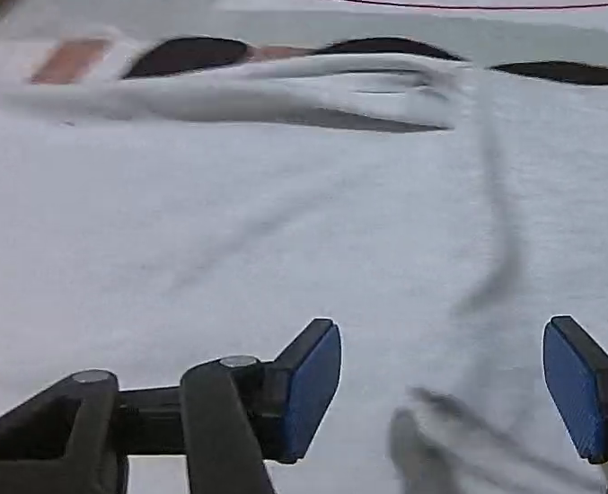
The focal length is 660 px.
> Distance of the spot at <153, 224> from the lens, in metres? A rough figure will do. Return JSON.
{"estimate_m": 0.29}
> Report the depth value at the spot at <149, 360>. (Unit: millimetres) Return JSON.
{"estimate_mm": 249}
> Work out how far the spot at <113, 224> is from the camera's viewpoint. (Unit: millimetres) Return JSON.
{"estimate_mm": 305}
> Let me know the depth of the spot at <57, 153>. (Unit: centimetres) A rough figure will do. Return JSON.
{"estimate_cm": 36}
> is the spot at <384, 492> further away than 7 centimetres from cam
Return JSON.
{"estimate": true}
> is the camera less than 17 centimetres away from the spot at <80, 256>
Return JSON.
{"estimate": false}
